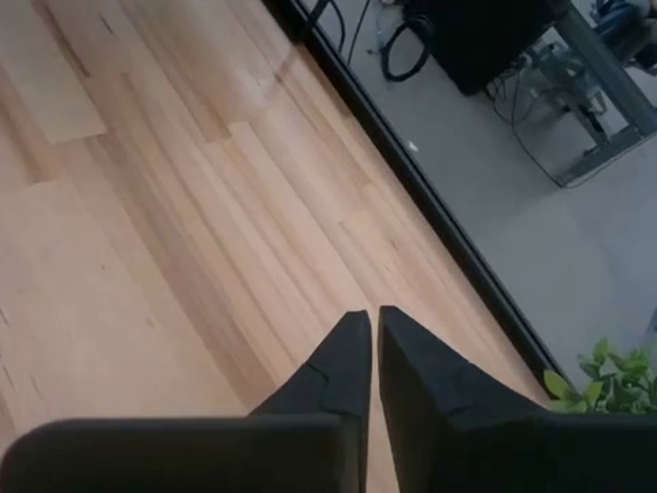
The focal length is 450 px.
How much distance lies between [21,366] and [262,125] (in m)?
0.273

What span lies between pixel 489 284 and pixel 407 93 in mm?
1866

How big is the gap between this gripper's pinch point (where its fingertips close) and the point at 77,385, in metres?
0.228

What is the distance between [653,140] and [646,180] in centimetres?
71.4

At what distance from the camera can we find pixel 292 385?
2.60 inches

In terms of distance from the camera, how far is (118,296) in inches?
11.50

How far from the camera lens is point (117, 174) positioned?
32.7 centimetres

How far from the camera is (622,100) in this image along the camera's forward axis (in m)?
2.222

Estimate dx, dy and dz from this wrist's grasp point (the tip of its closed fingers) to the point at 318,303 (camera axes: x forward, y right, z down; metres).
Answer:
(0.258, -0.020, 0.028)

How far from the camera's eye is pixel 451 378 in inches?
2.68

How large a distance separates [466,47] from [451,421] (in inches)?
100.96

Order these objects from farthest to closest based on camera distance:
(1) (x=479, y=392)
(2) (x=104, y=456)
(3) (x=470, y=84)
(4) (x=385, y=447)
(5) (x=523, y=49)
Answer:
(3) (x=470, y=84)
(5) (x=523, y=49)
(4) (x=385, y=447)
(1) (x=479, y=392)
(2) (x=104, y=456)

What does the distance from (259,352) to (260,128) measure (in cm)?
21.1

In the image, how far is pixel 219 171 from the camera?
1.226 feet

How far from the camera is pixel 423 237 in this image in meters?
0.468

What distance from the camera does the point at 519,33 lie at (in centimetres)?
212.0

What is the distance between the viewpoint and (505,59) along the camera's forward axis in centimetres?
223.0

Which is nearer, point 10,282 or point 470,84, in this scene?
point 10,282

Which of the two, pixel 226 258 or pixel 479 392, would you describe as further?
pixel 226 258

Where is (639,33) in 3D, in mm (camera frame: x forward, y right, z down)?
(2842, 2029, -1386)

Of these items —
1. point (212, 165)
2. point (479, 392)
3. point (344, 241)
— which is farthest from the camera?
point (344, 241)

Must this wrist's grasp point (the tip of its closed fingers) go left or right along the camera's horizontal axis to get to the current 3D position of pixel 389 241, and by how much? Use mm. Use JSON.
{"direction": "right", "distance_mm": 48}

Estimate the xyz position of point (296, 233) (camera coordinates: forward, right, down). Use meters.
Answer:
(0.387, -0.028, -0.011)

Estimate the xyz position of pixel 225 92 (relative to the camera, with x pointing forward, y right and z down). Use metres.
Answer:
(0.414, -0.096, -0.143)

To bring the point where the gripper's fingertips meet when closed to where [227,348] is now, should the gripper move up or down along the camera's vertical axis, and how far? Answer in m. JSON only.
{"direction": "down", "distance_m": 0.053}

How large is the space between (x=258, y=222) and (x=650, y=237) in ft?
10.791

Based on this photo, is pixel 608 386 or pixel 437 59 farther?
pixel 437 59
